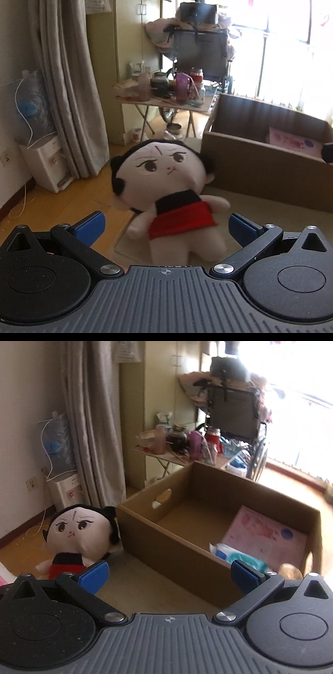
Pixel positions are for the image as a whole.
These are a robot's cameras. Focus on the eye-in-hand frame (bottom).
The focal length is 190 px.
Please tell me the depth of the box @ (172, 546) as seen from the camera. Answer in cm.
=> 28.8 cm from the camera.
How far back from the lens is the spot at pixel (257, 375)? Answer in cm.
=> Approximately 92.1 cm.
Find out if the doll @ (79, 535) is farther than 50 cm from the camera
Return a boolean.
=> False
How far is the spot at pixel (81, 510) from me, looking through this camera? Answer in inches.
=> The depth is 13.3 in.
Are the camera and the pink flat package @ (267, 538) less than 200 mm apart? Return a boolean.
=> False
